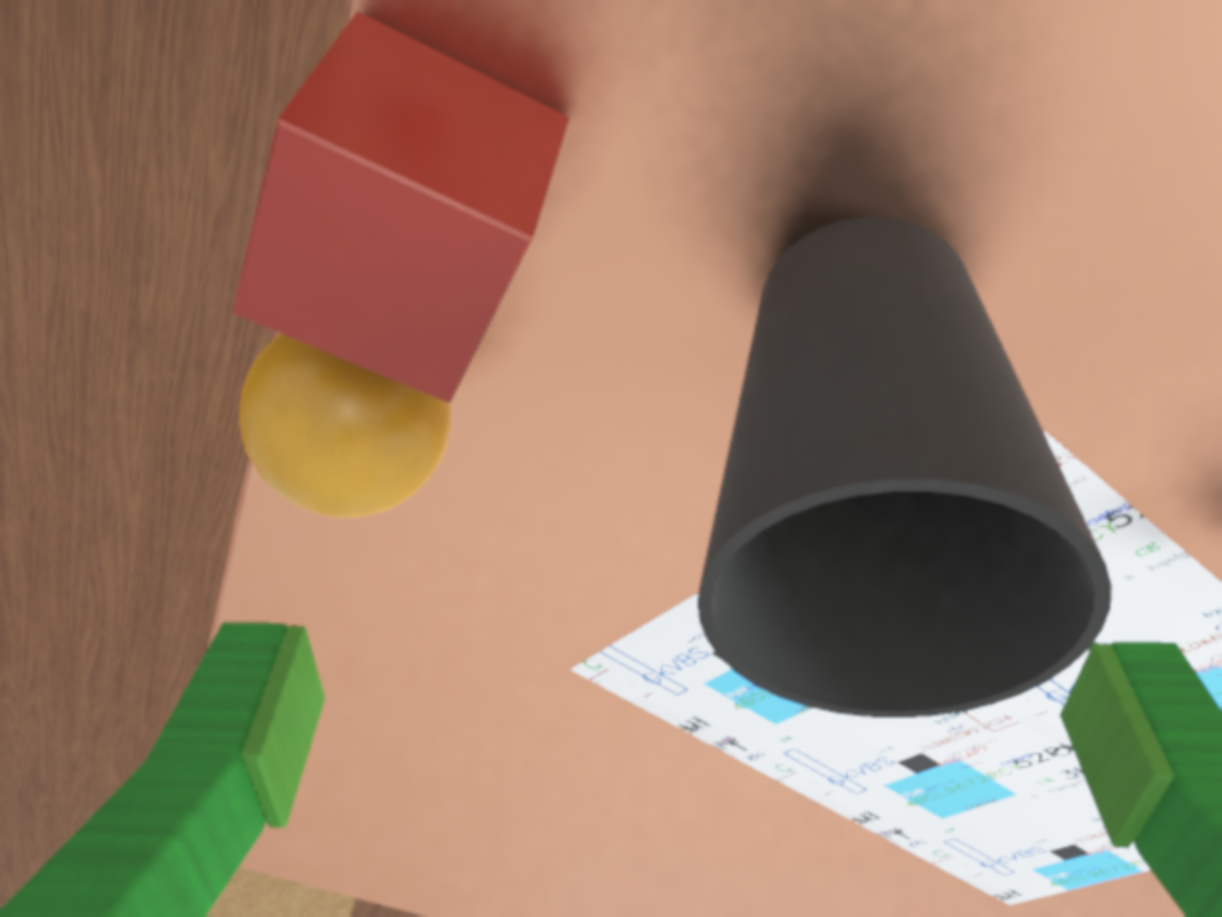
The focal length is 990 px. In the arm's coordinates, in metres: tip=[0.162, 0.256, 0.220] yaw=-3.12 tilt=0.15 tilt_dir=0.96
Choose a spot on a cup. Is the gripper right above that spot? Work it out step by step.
Cup: pixel (892, 570)
Where the gripper would land: (727, 139)
Error right in the image ~ 0.049 m
Error up in the image ~ -0.076 m
Image right, in the arm's axes = (cos(yaw), sin(yaw)) = (cos(-3.12), sin(-3.12)) = (-1.000, -0.022)
Image up, in the arm's axes = (-sin(yaw), cos(yaw)) = (0.022, -1.000)
Move = error right * image right + error up * image up = 0.049 * (-1.000, -0.022) + (-0.076) * (0.022, -1.000) = (-0.051, 0.075) m
New position = tip + move = (0.162, 0.256) + (-0.051, 0.075) = (0.111, 0.331) m
Distance to move = sqrt((-0.051)**2 + 0.075**2) = 0.091 m
Lined up (within 0.02 m)? 0.091 >= 0.02, so no
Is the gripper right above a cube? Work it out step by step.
Cube: pixel (396, 207)
Where the gripper would land: (727, 139)
Error right in the image ~ -0.065 m
Error up in the image ~ 0.008 m, after correcting for the viewing angle (in raw pixels, the point is below the landing spot)
Image right, in the arm's axes = (cos(yaw), sin(yaw)) = (cos(-3.12), sin(-3.12)) = (-1.000, -0.022)
Image up, in the arm's axes = (-sin(yaw), cos(yaw)) = (0.022, -1.000)
Move = error right * image right + error up * image up = -0.065 * (-1.000, -0.022) + 0.008 * (0.022, -1.000) = (0.065, -0.007) m
New position = tip + move = (0.162, 0.256) + (0.065, -0.007) = (0.227, 0.249) m
Distance to move = sqrt(0.065**2 + (-0.007)**2) = 0.065 m
Lined up (within 0.02 m)? 0.065 >= 0.02, so no
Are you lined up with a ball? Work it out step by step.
Ball: pixel (338, 430)
Where the gripper would land: (727, 139)
Error right in the image ~ -0.090 m
Error up in the image ~ -0.058 m
Image right, in the arm's axes = (cos(yaw), sin(yaw)) = (cos(-3.12), sin(-3.12)) = (-1.000, -0.022)
Image up, in the arm's axes = (-sin(yaw), cos(yaw)) = (0.022, -1.000)
Move = error right * image right + error up * image up = -0.090 * (-1.000, -0.022) + (-0.058) * (0.022, -1.000) = (0.089, 0.060) m
New position = tip + move = (0.162, 0.256) + (0.089, 0.060) = (0.251, 0.316) m
Distance to move = sqrt(0.089**2 + 0.060**2) = 0.107 m
Lined up (within 0.02 m)? 0.107 >= 0.02, so no
